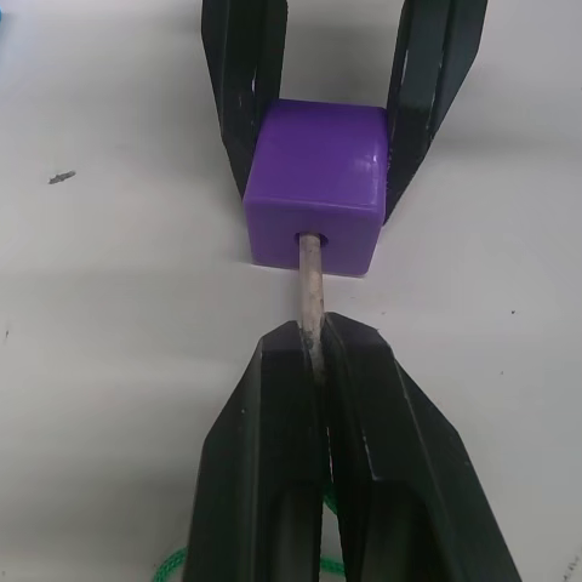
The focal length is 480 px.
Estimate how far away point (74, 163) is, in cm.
13.5
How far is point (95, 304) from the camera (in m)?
0.12
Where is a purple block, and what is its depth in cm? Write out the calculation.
Location: (317, 181)
Edges: (249, 182), (384, 192)
Size in pixels = sqrt((384 - 249)^2 + (192 - 182)^2) = 135 px
True size ≈ 2.8 cm
Distance = focal length * true size / size in pixels = 480 * 2.8 / 135 = 10.0 cm
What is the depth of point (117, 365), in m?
0.11
